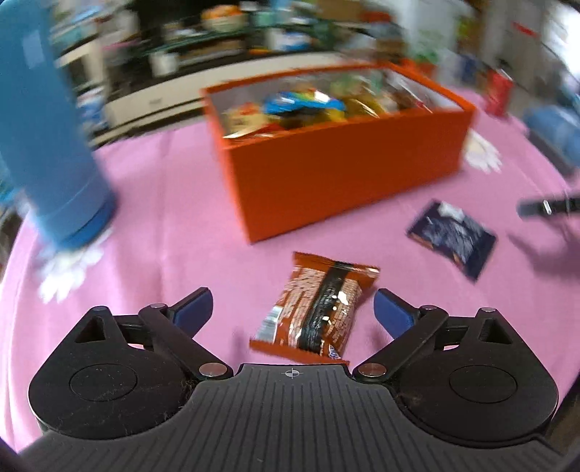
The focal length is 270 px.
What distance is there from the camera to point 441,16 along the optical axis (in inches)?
51.10

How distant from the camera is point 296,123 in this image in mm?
224

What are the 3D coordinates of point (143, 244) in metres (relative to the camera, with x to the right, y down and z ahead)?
(-0.158, 0.017, 0.249)

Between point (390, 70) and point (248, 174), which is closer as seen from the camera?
point (248, 174)

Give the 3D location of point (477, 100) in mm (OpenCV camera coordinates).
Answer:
(477, -334, 532)

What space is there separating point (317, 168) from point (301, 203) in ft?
0.115

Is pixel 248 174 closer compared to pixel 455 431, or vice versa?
pixel 455 431

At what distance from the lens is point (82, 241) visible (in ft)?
0.808

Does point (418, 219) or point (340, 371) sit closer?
point (340, 371)

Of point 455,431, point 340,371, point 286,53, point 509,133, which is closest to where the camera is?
point 455,431

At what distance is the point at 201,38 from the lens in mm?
1122

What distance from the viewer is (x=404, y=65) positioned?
151.5 centimetres

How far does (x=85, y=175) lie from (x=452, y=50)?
2387 mm

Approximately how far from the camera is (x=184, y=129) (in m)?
0.416

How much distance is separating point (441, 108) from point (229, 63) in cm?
128.3

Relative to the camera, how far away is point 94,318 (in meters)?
0.074

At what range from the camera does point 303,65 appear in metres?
1.346

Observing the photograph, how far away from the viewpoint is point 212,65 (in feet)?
3.929

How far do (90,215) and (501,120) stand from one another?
2.563ft

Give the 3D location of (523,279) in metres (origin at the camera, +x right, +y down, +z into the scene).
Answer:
(0.231, 0.052, 0.198)

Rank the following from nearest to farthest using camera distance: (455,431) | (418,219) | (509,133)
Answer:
(455,431), (418,219), (509,133)

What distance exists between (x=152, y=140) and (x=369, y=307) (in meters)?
0.419

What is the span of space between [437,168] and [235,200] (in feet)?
0.736
